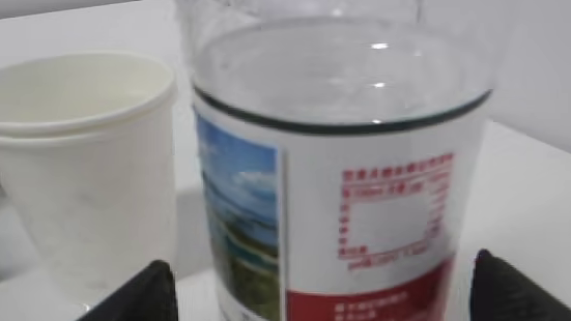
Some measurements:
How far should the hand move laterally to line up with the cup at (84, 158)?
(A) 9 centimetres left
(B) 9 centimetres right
(A)
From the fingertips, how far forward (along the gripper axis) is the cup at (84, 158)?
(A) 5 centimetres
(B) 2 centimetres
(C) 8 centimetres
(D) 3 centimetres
(C)
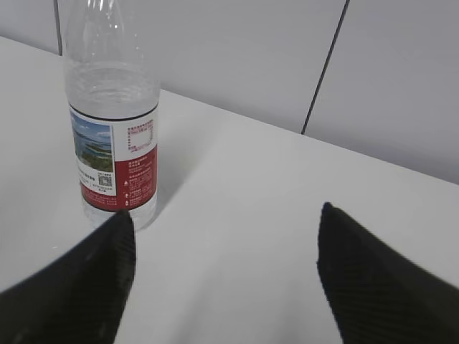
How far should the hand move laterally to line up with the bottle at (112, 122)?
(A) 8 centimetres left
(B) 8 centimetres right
(A)
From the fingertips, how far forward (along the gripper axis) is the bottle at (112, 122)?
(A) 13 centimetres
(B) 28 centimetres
(A)
